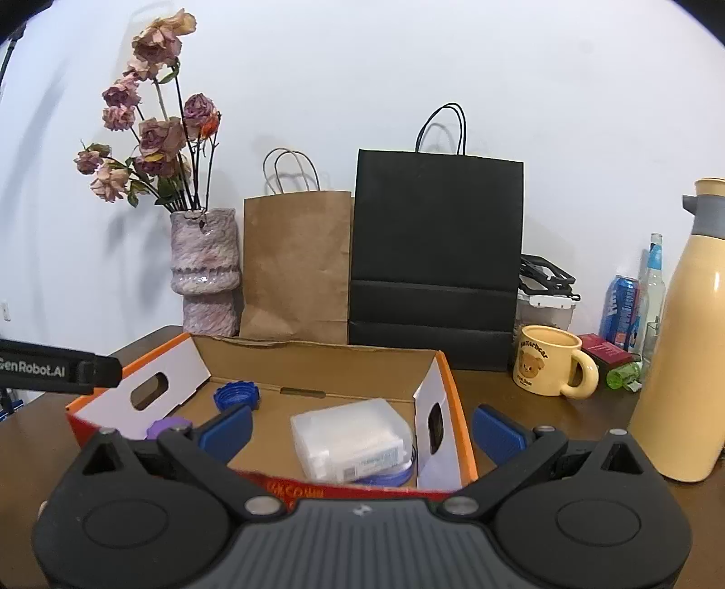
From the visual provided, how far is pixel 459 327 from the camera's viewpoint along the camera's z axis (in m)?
0.488

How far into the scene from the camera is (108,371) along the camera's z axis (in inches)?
5.56

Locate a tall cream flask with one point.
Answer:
(684,345)

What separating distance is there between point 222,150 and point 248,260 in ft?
0.798

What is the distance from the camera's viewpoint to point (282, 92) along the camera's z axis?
0.514m

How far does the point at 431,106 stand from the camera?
19.43 inches

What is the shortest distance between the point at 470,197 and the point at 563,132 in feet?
0.928

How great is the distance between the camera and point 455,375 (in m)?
0.485

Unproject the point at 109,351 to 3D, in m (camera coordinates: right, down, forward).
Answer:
(-0.717, 0.068, 0.751)

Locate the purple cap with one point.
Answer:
(156, 430)

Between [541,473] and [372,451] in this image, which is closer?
[541,473]

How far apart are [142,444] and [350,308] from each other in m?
0.436

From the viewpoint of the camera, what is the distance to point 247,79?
0.510 metres

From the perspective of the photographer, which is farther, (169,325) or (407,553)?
(169,325)

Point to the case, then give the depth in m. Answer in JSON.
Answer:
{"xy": [351, 437], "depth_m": 0.239}

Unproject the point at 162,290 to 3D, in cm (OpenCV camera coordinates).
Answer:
(-46.0, -8.5, 67.0)

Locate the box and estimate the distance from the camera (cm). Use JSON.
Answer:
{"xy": [317, 358], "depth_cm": 39.8}

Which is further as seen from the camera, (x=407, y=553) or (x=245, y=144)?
(x=245, y=144)

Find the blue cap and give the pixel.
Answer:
[237, 395]

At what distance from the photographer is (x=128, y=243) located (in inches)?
25.54

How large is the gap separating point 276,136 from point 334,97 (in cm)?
13.1

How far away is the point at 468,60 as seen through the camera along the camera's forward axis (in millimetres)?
450

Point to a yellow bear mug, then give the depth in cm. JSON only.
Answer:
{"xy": [548, 366], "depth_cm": 40.2}
